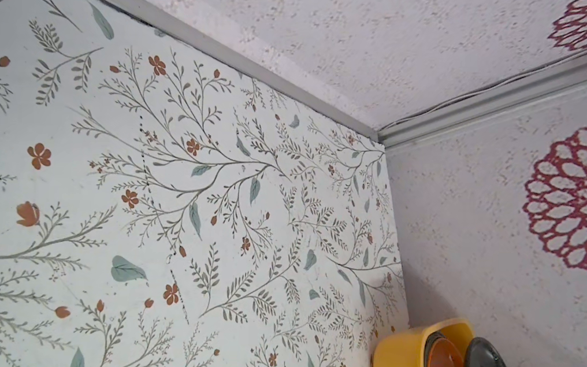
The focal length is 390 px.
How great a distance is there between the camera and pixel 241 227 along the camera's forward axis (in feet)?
1.291

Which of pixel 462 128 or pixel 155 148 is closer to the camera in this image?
pixel 155 148

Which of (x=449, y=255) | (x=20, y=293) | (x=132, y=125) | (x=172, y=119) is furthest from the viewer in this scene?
(x=449, y=255)

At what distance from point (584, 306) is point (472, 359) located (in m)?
0.215

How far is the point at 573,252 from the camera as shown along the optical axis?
655 mm

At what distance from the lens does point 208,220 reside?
35.7 cm

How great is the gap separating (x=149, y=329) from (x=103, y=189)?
0.109m

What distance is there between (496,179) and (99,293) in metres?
0.662

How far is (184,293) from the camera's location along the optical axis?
31.3 cm

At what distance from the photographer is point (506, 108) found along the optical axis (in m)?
0.723

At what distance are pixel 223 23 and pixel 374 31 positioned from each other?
19.3 cm

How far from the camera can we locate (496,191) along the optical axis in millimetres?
721

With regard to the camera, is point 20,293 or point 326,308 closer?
point 20,293

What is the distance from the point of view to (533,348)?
0.656 metres

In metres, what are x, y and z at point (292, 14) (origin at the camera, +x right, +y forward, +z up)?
(-0.008, 0.470, 0.177)

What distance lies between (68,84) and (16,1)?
0.200 ft

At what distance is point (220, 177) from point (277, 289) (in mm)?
132

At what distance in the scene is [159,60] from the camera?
35.3cm

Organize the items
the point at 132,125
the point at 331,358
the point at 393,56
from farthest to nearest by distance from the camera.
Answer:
1. the point at 393,56
2. the point at 331,358
3. the point at 132,125

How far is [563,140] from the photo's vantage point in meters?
0.686

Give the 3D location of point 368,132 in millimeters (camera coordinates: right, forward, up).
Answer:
(123, 750, 81)

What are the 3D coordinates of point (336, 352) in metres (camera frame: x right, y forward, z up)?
(0.049, 0.485, -0.198)

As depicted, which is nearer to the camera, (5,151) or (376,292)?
(5,151)
